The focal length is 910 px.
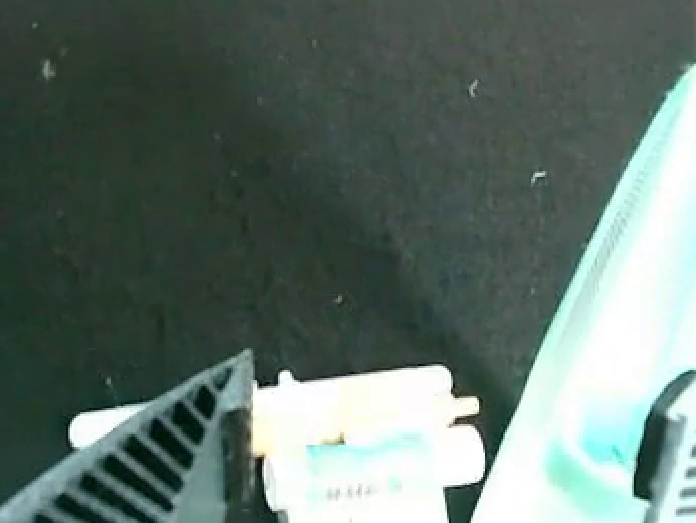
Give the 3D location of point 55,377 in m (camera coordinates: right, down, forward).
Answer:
(-0.099, 0.039, 0.308)

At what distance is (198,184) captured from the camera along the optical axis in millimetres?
342

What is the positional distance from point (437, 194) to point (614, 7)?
0.14m

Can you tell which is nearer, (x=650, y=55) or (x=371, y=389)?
(x=371, y=389)

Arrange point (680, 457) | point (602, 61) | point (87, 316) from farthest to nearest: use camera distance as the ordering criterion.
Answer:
point (602, 61), point (87, 316), point (680, 457)

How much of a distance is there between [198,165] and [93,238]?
4.8 centimetres

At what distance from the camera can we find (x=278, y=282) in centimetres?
34.3

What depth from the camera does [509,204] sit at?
386 millimetres

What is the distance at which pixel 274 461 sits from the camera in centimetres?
31.3

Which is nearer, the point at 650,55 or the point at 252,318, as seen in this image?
the point at 252,318

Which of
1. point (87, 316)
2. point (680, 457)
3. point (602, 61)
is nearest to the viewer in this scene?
point (680, 457)

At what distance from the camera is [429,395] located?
344 mm

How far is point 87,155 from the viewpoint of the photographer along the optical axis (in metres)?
0.33

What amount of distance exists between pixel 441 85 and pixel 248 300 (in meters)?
0.13

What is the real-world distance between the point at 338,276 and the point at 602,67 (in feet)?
0.55

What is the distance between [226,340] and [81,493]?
0.23 meters

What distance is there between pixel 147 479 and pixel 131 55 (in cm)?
26.8

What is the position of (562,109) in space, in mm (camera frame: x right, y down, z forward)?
(95, -67, 407)

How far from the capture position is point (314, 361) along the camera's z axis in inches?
13.38

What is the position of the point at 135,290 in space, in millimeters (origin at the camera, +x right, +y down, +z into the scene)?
(-76, 10, 324)

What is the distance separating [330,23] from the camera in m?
0.38

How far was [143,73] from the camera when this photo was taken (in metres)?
0.35

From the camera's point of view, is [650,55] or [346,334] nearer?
[346,334]
